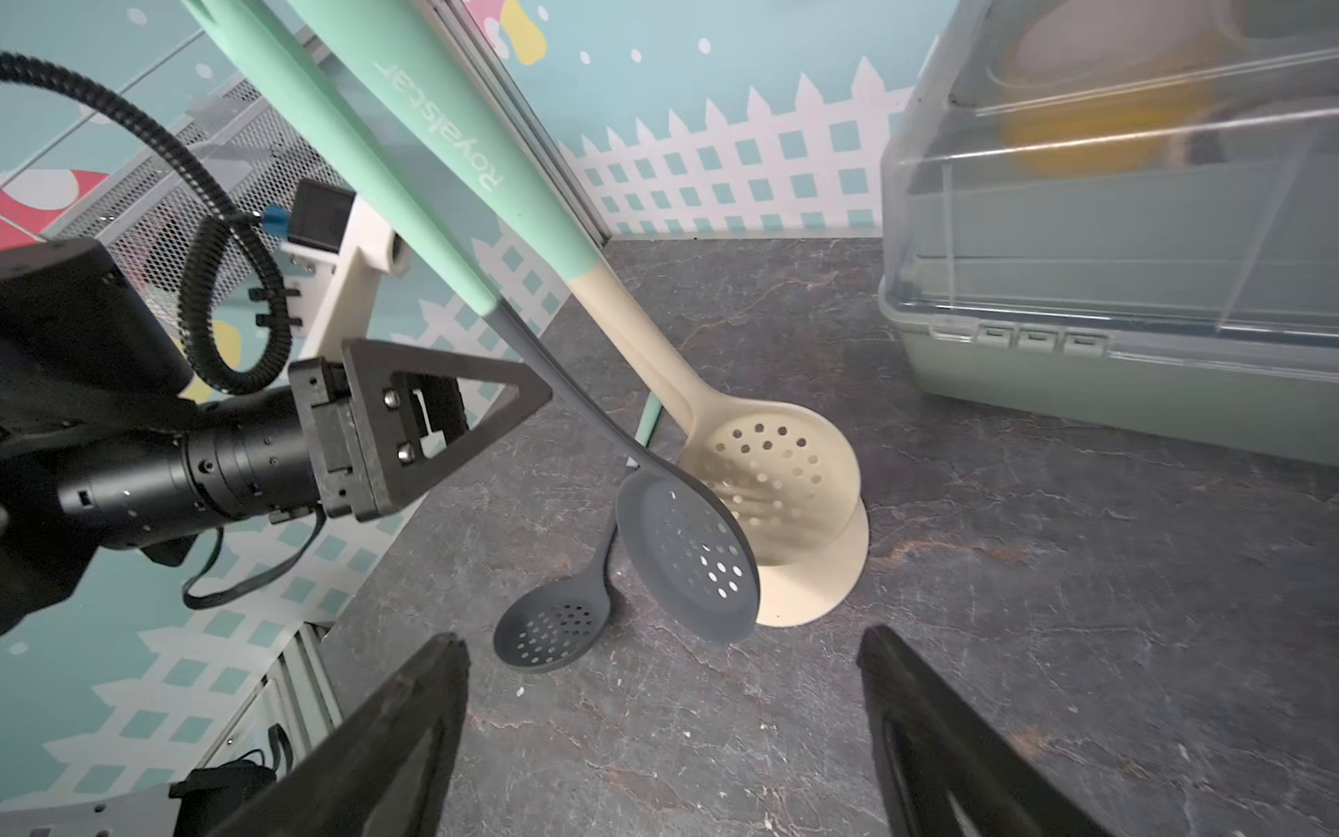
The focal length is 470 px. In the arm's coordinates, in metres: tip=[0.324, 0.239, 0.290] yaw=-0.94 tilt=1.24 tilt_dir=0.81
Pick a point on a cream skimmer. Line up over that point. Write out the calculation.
Cream skimmer: at (774, 464)
Spot straight below the gripper: (880, 798)
Error right in the image ≈ 0.002 m
Error up in the image ≈ 0.132 m
Image right, in the arm's axes = (cos(yaw), sin(yaw)) = (cos(-0.94), sin(-0.94)) = (0.590, -0.808)
Image up, in the arm's axes = (-sin(yaw), cos(yaw)) = (0.808, 0.590)
Move = error right × image right + error up × image up = 0.002 × (0.590, -0.808) + 0.132 × (0.808, 0.590) = (0.108, 0.076) m
Target = tip + move = (0.324, 0.239) + (0.108, 0.076) = (0.432, 0.315) m
Distance to move = √(0.108² + 0.076²) = 0.132 m
Lined up before moving (within 0.02 m)? 0.132 ≥ 0.02, so no
